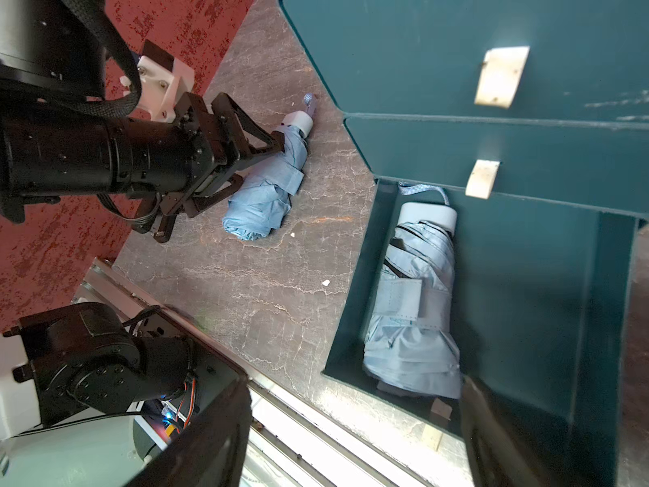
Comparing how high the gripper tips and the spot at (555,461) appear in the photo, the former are higher.
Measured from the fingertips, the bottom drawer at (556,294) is 22.0 cm away.
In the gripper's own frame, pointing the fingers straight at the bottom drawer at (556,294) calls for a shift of 17.2 cm to the right and 5.5 cm down.
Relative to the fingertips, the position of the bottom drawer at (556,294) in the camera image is higher.
